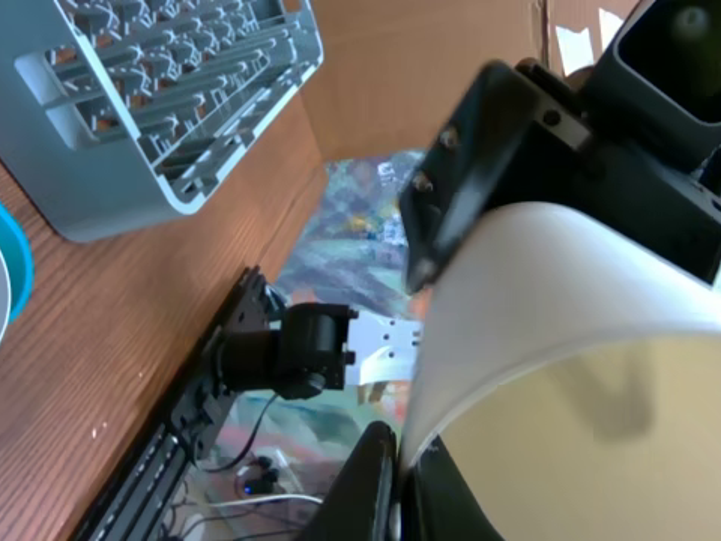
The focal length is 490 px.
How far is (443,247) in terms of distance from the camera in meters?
0.128

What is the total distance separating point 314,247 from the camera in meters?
1.073

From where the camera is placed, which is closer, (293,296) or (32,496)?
(32,496)

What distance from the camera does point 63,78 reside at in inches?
12.73

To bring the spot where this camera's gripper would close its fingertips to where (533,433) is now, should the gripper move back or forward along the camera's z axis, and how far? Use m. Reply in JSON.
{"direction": "forward", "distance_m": 0.025}

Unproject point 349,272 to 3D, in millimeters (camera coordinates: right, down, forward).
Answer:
(-22, 5, 1091)

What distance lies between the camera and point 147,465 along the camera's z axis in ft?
1.387

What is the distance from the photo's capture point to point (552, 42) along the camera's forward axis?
78.7 centimetres

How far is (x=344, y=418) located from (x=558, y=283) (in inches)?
54.17

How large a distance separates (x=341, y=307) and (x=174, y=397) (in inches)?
6.88

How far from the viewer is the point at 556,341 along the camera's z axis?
0.216 ft

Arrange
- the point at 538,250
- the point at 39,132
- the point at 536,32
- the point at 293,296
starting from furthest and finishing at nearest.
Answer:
1. the point at 293,296
2. the point at 536,32
3. the point at 39,132
4. the point at 538,250

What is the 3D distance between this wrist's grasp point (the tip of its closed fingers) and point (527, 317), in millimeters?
38

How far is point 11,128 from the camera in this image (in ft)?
1.131

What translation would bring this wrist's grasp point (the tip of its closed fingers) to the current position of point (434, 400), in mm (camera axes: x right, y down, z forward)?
(5, -13, -17)

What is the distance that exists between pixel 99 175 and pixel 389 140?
61.5 centimetres

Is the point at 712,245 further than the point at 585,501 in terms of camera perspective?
Yes

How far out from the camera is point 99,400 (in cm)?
40.9

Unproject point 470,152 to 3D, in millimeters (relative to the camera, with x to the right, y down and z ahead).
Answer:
(32, -34, 140)

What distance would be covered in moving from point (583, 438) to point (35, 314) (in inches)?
15.07

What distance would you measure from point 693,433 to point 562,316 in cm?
5.6

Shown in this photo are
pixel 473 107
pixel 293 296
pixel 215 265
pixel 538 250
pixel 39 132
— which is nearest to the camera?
pixel 538 250

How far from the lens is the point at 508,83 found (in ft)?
0.483

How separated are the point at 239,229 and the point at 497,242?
1.856 feet

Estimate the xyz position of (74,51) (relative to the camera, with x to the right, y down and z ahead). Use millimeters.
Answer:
(-173, -133, 311)

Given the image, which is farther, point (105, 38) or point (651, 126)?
point (105, 38)

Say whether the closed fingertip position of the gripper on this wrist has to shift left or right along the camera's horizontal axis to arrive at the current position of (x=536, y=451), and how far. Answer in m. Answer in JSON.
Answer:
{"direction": "right", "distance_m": 0.037}
